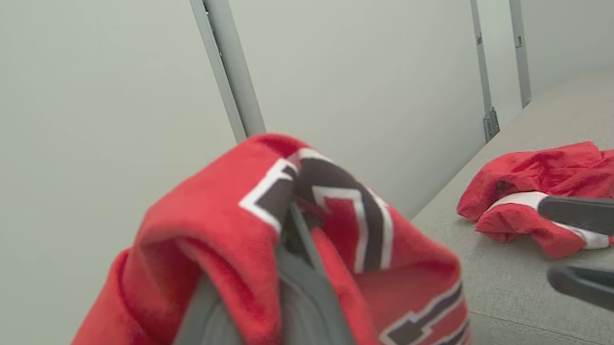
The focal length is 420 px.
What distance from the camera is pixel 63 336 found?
1.679ft

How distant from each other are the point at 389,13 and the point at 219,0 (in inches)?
21.78

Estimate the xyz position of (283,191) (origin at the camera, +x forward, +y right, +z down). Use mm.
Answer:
(86, -5, 4)

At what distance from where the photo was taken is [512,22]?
4.622ft

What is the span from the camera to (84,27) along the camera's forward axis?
0.53 meters

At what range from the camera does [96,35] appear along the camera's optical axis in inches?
21.26

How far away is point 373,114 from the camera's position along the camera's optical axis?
104.6 centimetres

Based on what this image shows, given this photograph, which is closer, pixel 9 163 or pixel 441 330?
pixel 441 330

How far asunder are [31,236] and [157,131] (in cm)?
22.4

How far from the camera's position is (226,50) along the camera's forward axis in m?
0.71

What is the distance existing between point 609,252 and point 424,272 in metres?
0.46

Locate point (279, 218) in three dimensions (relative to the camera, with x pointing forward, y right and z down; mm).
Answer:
(81, -6, 9)

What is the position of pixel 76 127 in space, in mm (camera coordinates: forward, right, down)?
(524, -307, -61)

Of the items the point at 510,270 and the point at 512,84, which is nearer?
the point at 510,270

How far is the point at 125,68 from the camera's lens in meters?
0.57

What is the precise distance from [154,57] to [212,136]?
0.519 ft

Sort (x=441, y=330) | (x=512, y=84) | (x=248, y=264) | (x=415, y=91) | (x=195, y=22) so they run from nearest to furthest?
(x=248, y=264)
(x=441, y=330)
(x=195, y=22)
(x=415, y=91)
(x=512, y=84)

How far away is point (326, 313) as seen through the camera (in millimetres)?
67

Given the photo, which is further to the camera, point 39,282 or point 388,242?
point 39,282

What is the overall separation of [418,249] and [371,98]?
3.154 ft

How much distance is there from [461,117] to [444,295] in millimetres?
1417

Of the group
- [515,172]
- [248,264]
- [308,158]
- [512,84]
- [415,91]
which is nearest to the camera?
[248,264]

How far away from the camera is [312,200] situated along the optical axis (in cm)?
9.6
